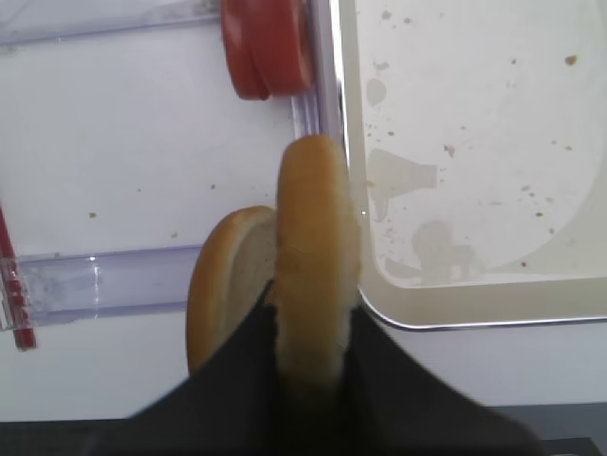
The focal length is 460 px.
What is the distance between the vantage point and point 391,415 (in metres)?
0.060

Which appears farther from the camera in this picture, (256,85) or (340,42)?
(340,42)

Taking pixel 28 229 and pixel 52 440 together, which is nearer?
pixel 28 229

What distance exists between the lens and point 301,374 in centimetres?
8.0

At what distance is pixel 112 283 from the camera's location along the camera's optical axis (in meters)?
0.247

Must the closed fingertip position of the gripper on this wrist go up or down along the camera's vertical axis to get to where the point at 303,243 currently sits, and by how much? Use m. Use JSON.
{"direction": "up", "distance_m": 0.021}

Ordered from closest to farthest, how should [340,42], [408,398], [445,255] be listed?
[408,398] < [340,42] < [445,255]

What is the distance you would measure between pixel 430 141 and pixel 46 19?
7.35 inches

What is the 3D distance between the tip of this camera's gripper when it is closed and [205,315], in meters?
0.045

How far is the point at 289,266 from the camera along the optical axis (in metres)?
0.080

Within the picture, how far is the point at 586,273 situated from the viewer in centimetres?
22.6

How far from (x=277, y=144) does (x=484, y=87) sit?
97 millimetres

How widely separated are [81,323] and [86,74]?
13.1 centimetres

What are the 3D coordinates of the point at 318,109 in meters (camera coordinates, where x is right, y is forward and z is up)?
(0.006, 0.217, 0.045)

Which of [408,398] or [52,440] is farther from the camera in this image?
[52,440]

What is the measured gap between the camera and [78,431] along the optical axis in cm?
27.0

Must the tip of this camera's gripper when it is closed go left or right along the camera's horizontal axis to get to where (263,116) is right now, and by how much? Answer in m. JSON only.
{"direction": "left", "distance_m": 0.021}

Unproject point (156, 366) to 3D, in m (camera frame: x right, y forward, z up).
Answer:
(-0.082, 0.257, -0.088)

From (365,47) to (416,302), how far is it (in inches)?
4.82

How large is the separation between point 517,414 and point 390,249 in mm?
115

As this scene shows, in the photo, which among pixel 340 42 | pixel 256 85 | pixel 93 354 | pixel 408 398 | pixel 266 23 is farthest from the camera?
pixel 93 354

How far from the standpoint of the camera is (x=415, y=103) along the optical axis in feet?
0.699

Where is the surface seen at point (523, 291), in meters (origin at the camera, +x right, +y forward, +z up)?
(0.105, 0.226, -0.041)

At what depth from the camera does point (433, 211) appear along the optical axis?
0.225 metres

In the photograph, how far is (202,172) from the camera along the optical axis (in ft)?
0.754

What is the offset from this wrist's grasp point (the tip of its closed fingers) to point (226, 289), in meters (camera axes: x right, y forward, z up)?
(-0.027, 0.032, 0.000)
